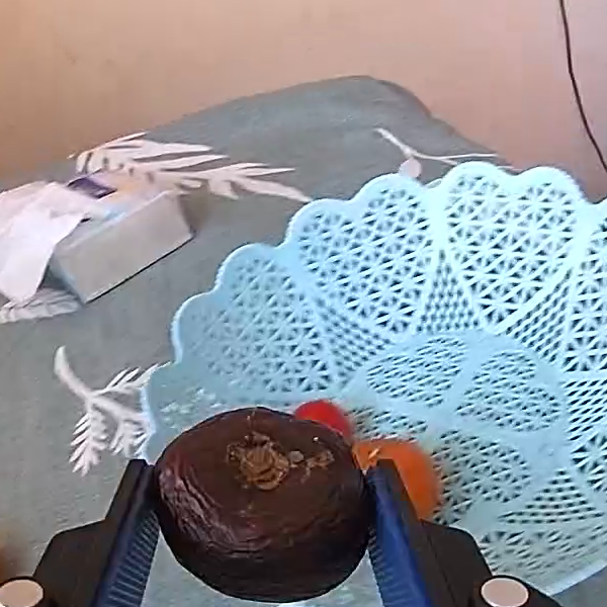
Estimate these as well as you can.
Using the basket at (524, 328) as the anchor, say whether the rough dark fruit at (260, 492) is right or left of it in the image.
Left.

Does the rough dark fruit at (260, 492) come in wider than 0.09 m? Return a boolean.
False

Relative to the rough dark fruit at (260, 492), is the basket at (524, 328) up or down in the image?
Up.

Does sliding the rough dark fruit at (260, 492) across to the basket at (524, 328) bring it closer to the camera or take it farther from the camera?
Farther.

